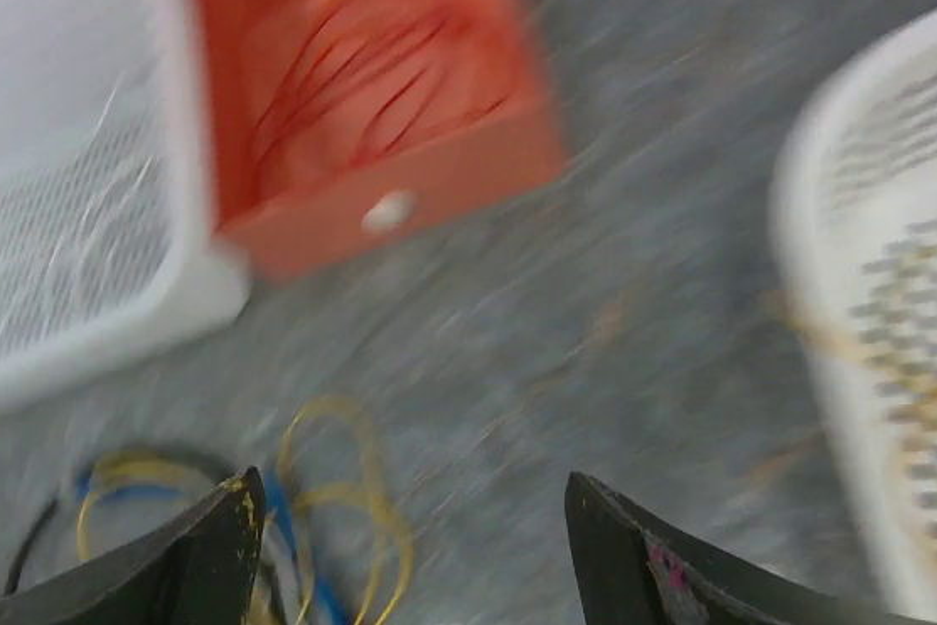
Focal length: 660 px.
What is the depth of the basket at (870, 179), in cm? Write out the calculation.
True size ≈ 18.9 cm
Opposite edges: (868, 51), (868, 543)
Size in pixels = 543 - 51 = 492 px
Distance from the camera = focal length · true size / size in pixels = 660 · 18.9 / 492 = 25.4 cm
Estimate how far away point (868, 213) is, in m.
0.28
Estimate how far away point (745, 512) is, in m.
0.29
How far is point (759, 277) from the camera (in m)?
0.31
